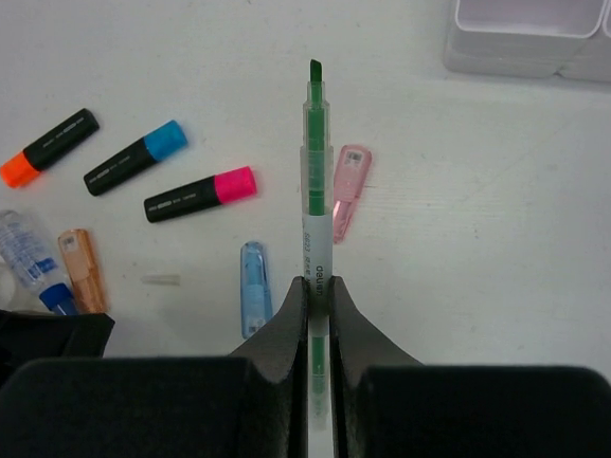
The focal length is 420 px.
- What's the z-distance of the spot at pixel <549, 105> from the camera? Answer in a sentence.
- As far as I can tell, the spot at pixel <549, 105> is 336 millimeters from the camera.
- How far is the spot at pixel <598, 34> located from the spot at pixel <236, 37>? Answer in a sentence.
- The actual distance between the spot at pixel <598, 34> and the spot at pixel <236, 37> is close to 293 millimeters.
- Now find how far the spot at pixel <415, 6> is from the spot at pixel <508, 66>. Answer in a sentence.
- The spot at pixel <508, 66> and the spot at pixel <415, 6> are 100 millimeters apart.
